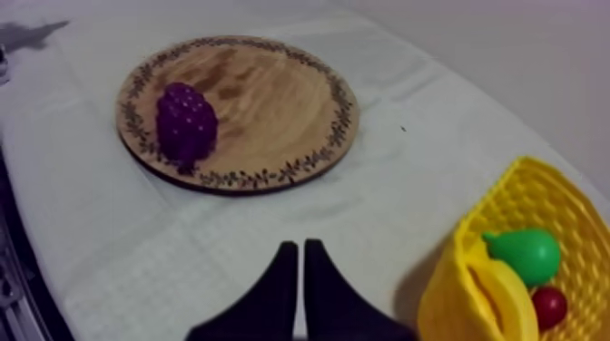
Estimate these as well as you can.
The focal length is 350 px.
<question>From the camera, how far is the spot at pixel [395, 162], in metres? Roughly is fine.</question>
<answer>Approximately 0.41 metres.</answer>
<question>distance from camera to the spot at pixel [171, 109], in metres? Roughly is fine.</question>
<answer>I'd say 0.32 metres.</answer>
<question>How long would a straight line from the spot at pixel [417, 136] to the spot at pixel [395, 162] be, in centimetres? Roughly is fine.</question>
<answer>Around 7 centimetres.</answer>
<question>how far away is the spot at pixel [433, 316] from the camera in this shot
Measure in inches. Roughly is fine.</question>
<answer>Roughly 9 inches.</answer>
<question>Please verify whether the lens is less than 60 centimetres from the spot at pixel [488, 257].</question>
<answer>yes</answer>
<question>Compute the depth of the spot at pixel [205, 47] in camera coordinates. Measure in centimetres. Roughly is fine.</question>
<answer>48 centimetres from the camera.</answer>
